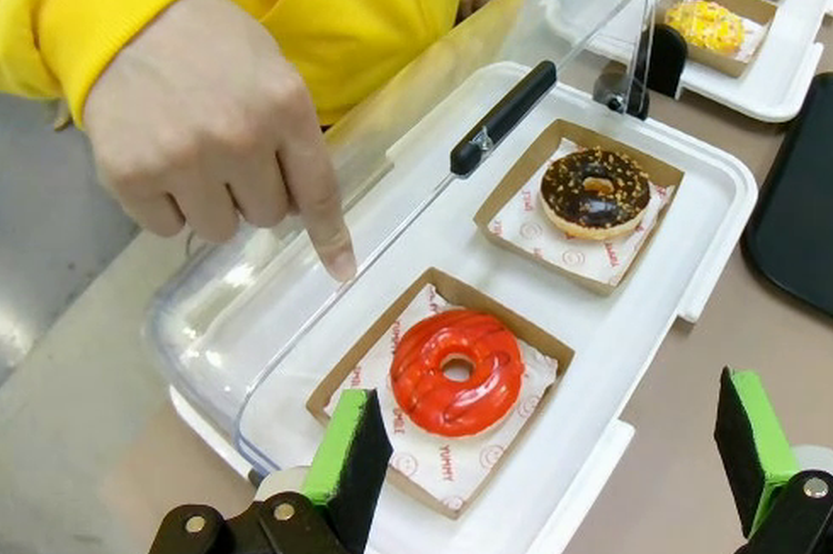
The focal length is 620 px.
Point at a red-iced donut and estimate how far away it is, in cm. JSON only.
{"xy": [447, 407], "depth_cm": 38.4}
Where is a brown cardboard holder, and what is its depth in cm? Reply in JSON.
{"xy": [459, 293], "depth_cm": 45.3}
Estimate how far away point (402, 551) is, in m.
0.35
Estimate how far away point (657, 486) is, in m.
0.39
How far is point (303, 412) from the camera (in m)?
0.42
